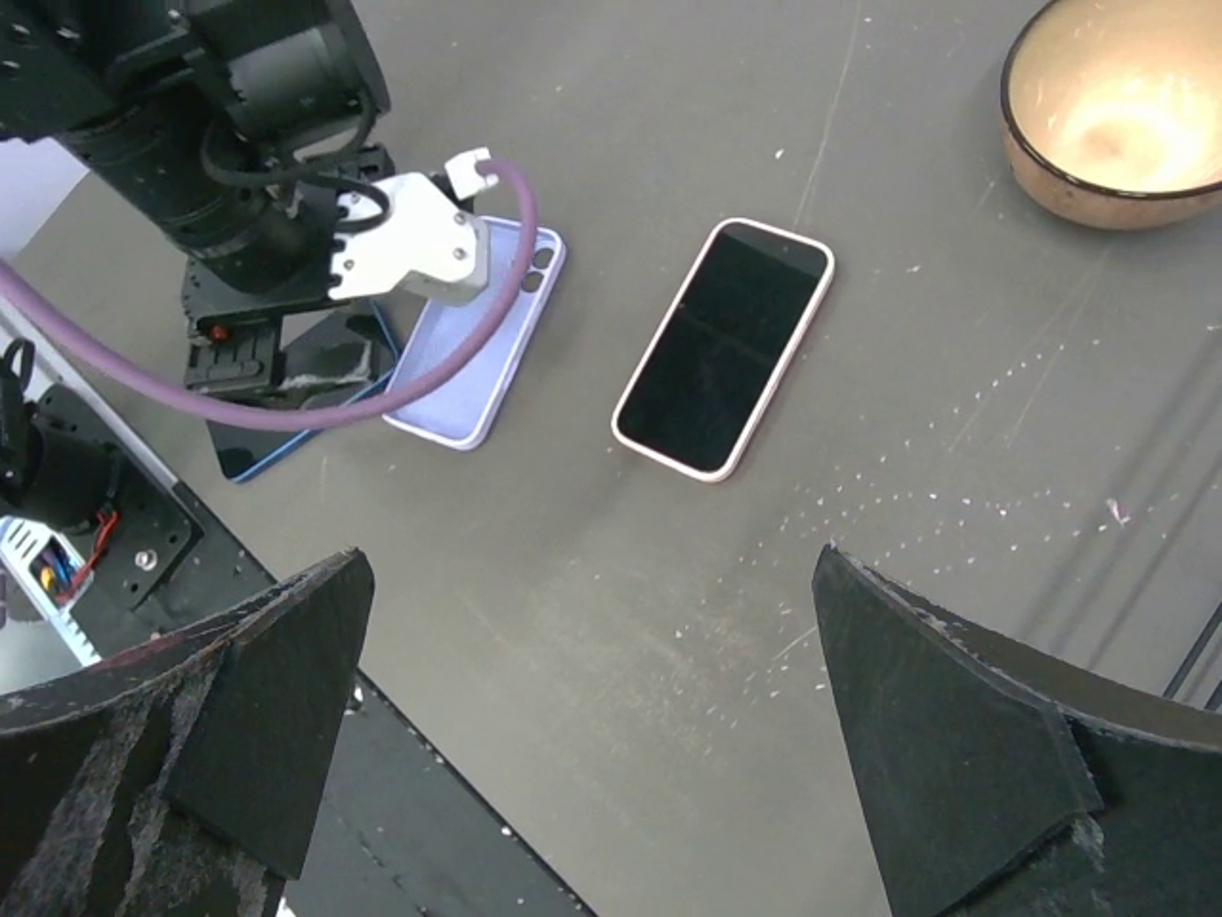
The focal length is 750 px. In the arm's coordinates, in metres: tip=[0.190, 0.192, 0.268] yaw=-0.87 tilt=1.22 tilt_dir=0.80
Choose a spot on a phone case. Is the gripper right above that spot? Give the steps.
Phone case: at (455, 415)
Where the gripper would land: (730, 662)
Offset right in the picture ~ -0.162 m
Offset up in the picture ~ 0.152 m
Picture right, in the arm's axes = (cos(yaw), sin(yaw)) = (cos(-0.87), sin(-0.87)) = (0.645, -0.764)
Picture up, in the arm's axes = (-sin(yaw), cos(yaw)) = (0.764, 0.645)
Move = offset right * picture right + offset up * picture up = -0.162 * (0.645, -0.764) + 0.152 * (0.764, 0.645) = (0.012, 0.222) m
Target = tip + move = (0.190, 0.192) + (0.012, 0.222) = (0.202, 0.414) m
Length of the move = sqrt(0.012**2 + 0.222**2) = 0.222 m
Lined up (within 0.02 m)? 0.222 >= 0.02, so no
